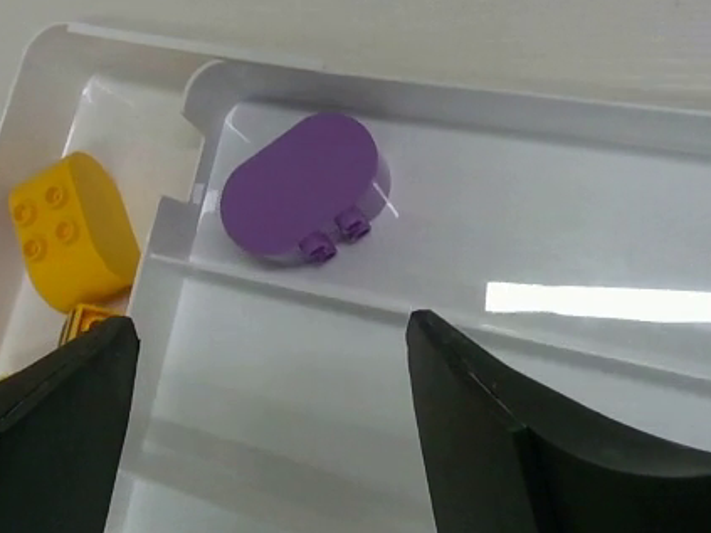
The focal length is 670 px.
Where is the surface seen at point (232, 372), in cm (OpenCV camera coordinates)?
(-5.0, 4.3, 26.8)

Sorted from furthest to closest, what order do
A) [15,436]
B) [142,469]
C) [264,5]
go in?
[264,5], [142,469], [15,436]

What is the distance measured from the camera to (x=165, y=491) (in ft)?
0.873

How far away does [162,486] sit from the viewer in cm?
26.7

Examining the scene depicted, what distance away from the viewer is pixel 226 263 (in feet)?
0.897

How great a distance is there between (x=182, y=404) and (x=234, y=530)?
0.053 metres

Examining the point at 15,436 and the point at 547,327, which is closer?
the point at 15,436

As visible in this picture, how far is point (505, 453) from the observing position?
83 mm

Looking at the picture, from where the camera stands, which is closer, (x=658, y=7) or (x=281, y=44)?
(x=658, y=7)

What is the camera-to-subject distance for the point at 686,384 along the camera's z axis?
235 millimetres

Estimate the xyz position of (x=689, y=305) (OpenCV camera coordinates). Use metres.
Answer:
(0.114, 0.013, 0.238)

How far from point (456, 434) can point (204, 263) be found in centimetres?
18.8

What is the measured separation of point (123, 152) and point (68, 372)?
214 mm

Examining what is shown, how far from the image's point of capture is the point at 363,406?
0.255 metres

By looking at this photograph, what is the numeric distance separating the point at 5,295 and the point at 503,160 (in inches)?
8.86

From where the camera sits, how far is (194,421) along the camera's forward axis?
268 millimetres

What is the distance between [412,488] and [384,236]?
0.094 m

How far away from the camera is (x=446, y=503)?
0.380ft

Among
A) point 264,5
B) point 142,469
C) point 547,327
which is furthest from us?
point 264,5

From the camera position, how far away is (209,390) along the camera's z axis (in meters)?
0.269

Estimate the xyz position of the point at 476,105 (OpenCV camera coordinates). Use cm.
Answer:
(4.3, -5.8, 24.2)

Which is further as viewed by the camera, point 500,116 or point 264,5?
point 264,5
